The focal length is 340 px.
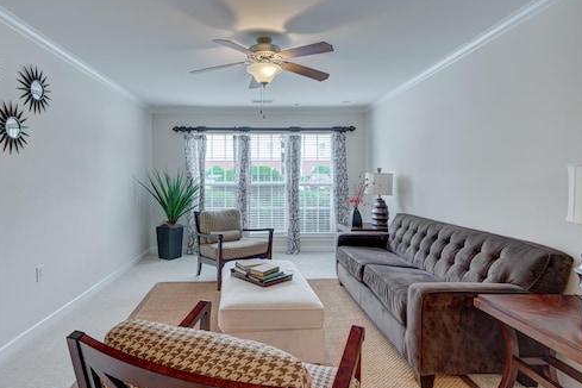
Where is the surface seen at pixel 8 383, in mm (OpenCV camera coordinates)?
(-1749, 1174, 2019)

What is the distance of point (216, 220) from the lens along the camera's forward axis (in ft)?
15.3

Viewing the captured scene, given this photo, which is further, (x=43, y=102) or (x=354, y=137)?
(x=354, y=137)

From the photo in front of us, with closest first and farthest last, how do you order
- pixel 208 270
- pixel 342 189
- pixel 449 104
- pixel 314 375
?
pixel 314 375
pixel 449 104
pixel 208 270
pixel 342 189

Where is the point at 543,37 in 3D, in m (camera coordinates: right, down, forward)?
(1.66, -1.04, 2.39)

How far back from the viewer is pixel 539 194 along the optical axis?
244 cm

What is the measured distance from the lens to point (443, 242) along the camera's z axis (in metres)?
3.16

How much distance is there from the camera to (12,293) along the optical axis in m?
2.37

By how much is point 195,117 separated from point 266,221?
216cm

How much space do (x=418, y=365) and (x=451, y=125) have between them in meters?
2.27

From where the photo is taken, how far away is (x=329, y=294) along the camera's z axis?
12.6ft

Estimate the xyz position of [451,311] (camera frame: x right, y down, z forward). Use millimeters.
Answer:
(956, 702, 2177)

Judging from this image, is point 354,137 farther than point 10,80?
Yes

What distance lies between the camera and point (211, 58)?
324cm

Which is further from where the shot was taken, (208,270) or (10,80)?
(208,270)

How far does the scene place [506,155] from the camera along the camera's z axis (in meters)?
2.74

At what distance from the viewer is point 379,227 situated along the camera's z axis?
4.53 metres

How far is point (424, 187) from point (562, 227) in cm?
179

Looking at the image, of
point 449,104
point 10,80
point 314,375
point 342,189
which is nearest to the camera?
point 314,375

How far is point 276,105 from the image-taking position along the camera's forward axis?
5479 mm

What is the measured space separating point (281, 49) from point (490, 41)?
5.55 feet

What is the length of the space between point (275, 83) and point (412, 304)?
2991 millimetres

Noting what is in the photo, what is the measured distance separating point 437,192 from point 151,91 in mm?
3717
